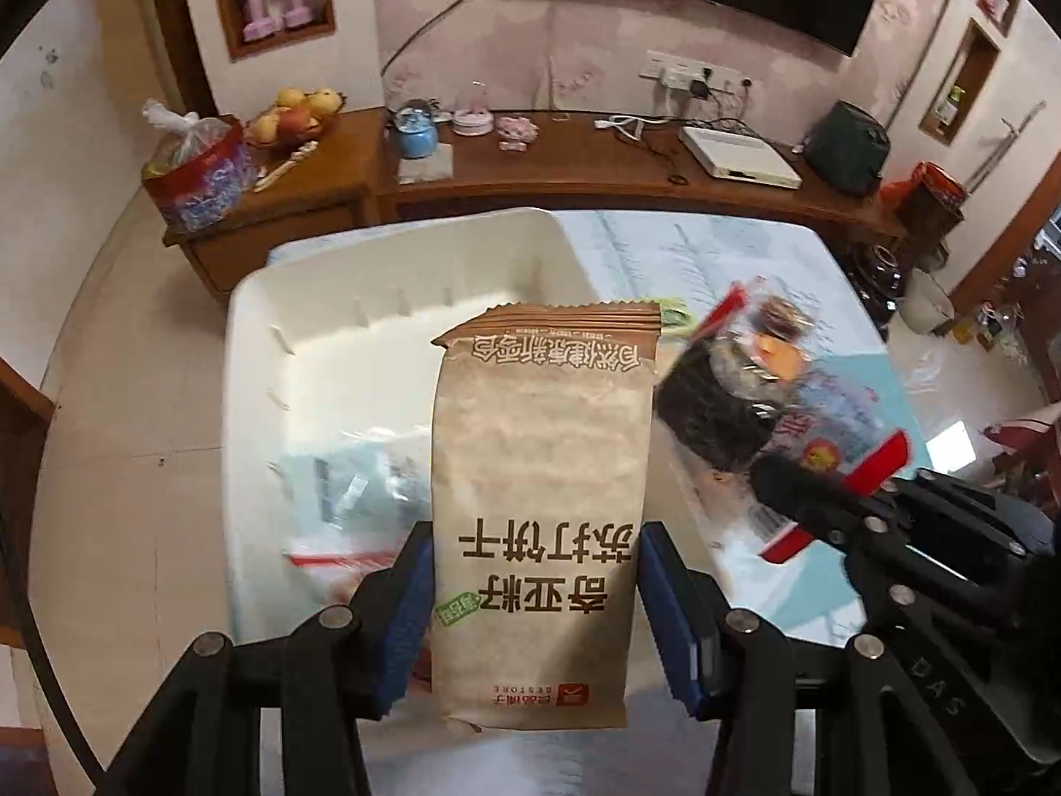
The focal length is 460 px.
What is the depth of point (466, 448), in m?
0.12
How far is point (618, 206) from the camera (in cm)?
100.8
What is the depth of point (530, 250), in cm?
34.2
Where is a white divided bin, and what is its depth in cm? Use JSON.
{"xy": [330, 351], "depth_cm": 34.7}
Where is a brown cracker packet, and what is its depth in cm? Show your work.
Location: (545, 394)
Edge pixels: (433, 512), (641, 517)
Span in the image = sqrt((641 - 433)**2 + (517 - 512)**2) = 208 px
Actual span ~ 5.8 cm
Distance = focal length * actual span / span in the image = 460 * 5.8 / 208 = 12.8 cm
